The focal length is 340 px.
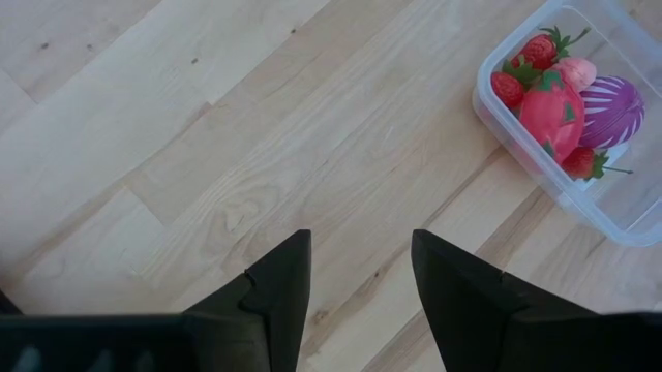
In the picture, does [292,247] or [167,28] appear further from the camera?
[167,28]

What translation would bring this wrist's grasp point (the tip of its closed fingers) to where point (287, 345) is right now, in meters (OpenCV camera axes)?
(-0.021, 0.016, -0.035)

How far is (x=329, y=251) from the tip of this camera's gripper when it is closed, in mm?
160

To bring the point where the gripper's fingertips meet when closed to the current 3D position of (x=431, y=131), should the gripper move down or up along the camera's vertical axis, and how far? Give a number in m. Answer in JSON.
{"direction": "up", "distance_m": 0.067}

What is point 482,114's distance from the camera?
26.9 cm

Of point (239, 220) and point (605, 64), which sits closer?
point (239, 220)

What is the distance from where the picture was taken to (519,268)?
0.274m

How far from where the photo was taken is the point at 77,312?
25.1 centimetres

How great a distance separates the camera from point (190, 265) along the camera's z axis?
0.259 meters

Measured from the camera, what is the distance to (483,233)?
0.901ft

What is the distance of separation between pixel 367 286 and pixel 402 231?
0.170 feet

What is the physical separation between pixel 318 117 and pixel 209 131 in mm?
88

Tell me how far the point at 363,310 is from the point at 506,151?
0.583 ft

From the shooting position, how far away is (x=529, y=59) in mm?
258

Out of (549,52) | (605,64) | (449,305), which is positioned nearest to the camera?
(449,305)

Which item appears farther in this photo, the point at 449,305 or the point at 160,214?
the point at 160,214

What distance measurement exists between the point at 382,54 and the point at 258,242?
18.6 centimetres

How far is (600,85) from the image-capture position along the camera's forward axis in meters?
0.244

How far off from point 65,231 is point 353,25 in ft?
0.926

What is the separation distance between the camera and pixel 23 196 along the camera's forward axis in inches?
10.02

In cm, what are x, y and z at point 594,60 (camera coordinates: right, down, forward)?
(22.8, -11.3, 29.0)

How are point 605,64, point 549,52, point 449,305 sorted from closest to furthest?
point 449,305
point 549,52
point 605,64

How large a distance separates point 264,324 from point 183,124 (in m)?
0.246

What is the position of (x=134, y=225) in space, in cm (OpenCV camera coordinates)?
(-15.4, 2.8, 25.8)

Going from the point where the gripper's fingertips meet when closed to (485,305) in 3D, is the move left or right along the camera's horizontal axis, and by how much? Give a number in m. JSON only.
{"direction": "right", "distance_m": 0.019}

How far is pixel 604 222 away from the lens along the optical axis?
228mm

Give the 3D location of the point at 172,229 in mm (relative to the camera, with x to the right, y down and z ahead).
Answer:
(-126, 32, 260)
